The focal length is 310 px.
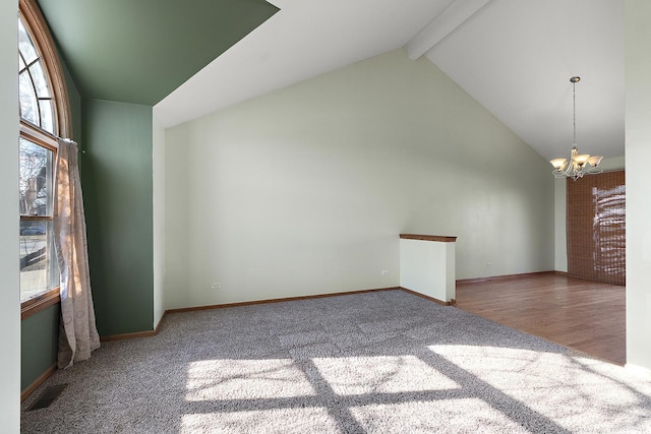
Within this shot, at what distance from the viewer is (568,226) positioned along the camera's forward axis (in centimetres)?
658

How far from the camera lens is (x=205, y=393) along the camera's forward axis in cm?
211

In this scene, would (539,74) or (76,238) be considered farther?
(539,74)

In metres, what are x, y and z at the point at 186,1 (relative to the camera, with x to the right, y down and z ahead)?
(-0.96, -1.49, 2.14)

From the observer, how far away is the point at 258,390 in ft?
7.02

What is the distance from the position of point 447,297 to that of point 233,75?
151 inches

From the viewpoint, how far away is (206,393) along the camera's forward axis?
2.11m

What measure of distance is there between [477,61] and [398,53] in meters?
1.30

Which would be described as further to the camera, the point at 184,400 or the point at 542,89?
the point at 542,89

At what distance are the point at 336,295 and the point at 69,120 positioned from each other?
3.79 meters

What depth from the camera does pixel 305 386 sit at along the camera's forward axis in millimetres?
2184

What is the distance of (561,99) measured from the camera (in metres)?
4.96

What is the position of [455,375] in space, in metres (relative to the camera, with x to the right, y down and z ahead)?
(0.97, 1.19, 2.31)

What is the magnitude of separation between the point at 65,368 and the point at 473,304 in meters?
4.58

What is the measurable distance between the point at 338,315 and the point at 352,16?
10.9ft

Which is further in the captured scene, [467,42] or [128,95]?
[467,42]

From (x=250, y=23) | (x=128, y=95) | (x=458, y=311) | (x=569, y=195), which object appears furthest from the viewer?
(x=569, y=195)

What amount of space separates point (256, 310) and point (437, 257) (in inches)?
103

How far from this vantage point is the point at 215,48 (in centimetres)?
256

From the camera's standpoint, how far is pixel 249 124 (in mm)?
4355

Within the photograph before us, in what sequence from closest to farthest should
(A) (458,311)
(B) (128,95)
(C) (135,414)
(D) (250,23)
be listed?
1. (C) (135,414)
2. (D) (250,23)
3. (B) (128,95)
4. (A) (458,311)

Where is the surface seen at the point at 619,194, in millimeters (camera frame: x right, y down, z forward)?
(5370, -408, 5637)

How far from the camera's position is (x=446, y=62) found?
18.0 ft
